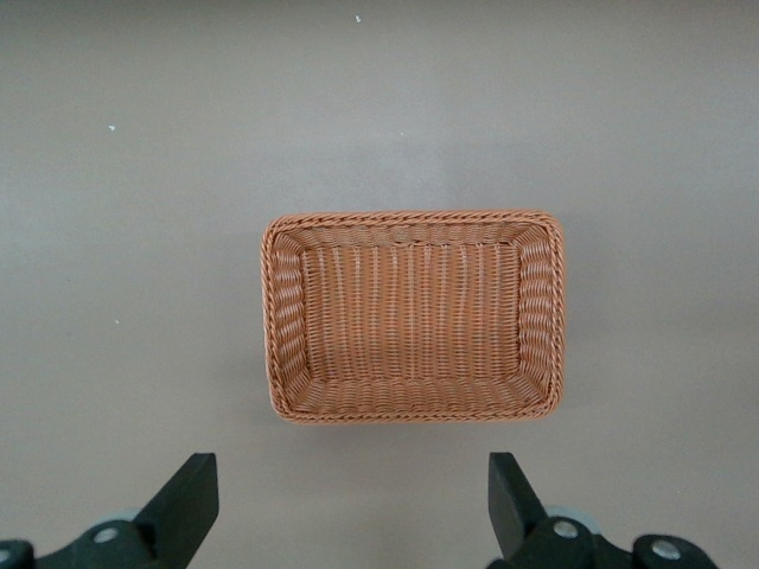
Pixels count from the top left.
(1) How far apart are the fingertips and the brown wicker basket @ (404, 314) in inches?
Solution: approximately 16.7 in
